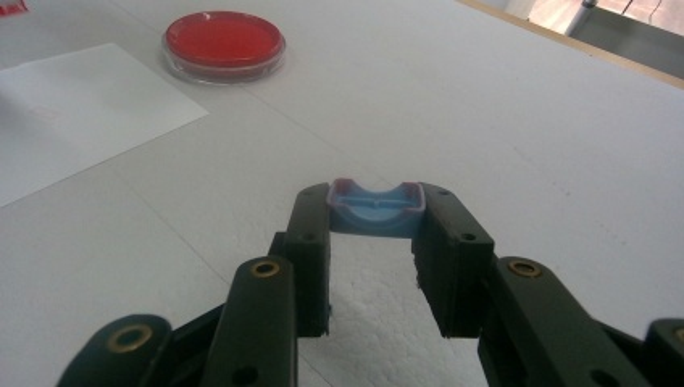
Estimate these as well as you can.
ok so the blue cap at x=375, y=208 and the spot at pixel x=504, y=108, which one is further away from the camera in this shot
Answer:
The spot at pixel x=504, y=108.
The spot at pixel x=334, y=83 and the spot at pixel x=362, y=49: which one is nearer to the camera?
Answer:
The spot at pixel x=334, y=83.
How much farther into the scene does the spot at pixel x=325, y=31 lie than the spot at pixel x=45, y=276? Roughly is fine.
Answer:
Approx. 17cm.
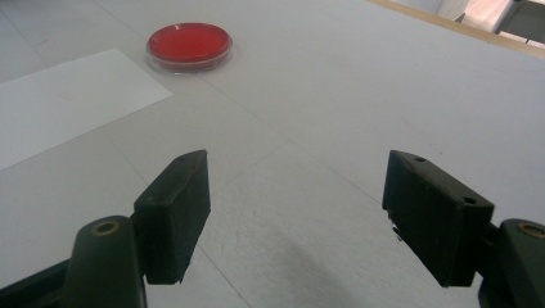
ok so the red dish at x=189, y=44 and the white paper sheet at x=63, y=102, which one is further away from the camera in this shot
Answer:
The red dish.
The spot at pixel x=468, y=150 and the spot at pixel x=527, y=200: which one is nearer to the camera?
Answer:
The spot at pixel x=527, y=200.
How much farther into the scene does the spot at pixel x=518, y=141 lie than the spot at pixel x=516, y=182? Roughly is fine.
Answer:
Approx. 3cm.
